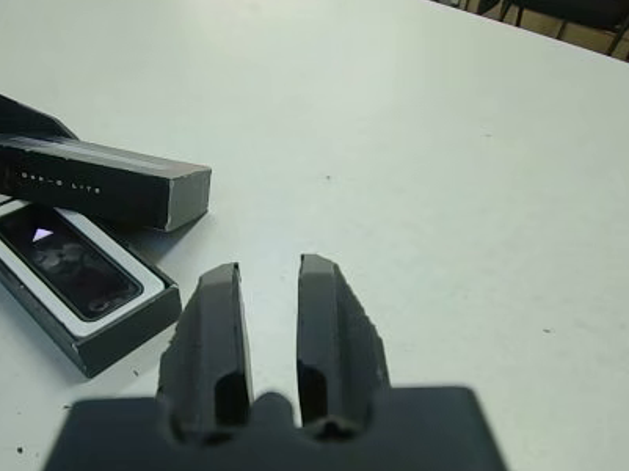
Prompt: which one is more distant the spot at (623, 43) or the spot at (565, 85)
Answer in a sentence.
Response: Ranking the spot at (623, 43) and the spot at (565, 85) by depth, the farther comes out as the spot at (623, 43).

Prompt: What's the camera's distance to the spot at (14, 308) in mm? Answer in a sentence.
Response: The spot at (14, 308) appears at a camera distance of 203 millimeters.

Prompt: Where along the depth axis is the spot at (397, 217), counting from the camera in mm? Answer in a sentence.
Response: The distance between the lens and the spot at (397, 217) is 280 millimeters.

